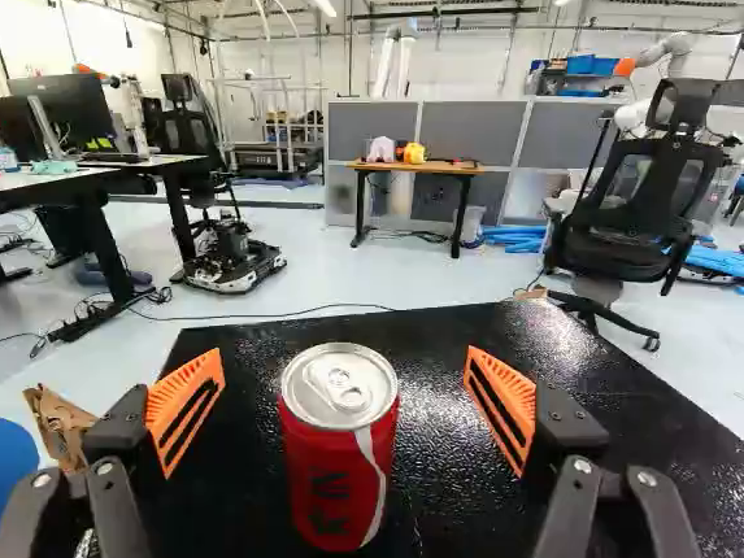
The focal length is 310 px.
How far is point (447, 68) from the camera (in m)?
6.104
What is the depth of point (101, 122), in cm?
165.2
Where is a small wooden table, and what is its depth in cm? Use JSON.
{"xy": [412, 168], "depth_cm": 229.7}
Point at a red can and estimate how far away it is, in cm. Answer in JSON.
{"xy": [339, 466], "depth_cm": 13.8}
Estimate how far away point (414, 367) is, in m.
0.304
